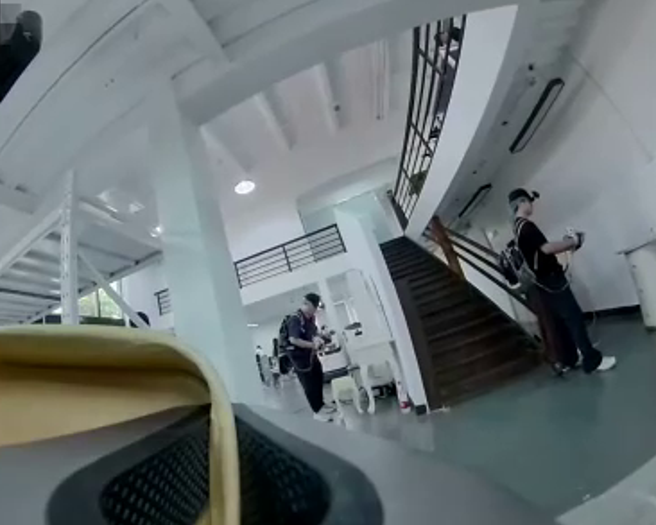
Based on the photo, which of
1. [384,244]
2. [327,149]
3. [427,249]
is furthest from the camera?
[327,149]

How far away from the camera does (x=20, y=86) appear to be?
2.289ft

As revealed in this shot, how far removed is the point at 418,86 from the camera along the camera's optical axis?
13.231 feet

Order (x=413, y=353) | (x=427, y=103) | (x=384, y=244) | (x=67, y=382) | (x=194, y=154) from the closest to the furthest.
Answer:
(x=67, y=382) < (x=194, y=154) < (x=413, y=353) < (x=427, y=103) < (x=384, y=244)

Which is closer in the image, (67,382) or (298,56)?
(67,382)

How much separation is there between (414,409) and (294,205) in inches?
225.94

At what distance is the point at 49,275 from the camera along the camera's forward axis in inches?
34.79

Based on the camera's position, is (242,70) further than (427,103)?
No

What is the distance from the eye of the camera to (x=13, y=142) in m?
0.895

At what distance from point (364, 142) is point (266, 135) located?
2.538m

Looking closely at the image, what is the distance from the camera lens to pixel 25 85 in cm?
71.6

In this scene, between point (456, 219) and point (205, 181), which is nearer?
point (205, 181)

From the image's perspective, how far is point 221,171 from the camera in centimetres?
605.1

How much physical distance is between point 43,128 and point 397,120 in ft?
24.546

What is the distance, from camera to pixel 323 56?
1356mm

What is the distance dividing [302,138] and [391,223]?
3121 mm

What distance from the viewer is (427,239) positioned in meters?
5.242

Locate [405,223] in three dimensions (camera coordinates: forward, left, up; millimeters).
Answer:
(6322, -1752, 870)

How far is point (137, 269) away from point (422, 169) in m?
4.735

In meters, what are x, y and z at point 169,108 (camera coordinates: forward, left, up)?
(1.202, 0.801, 0.880)

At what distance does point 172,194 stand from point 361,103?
6.368 metres

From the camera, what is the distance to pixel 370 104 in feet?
20.954

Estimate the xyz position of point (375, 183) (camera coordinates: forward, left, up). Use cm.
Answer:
(730.1, -128.7, 203.9)
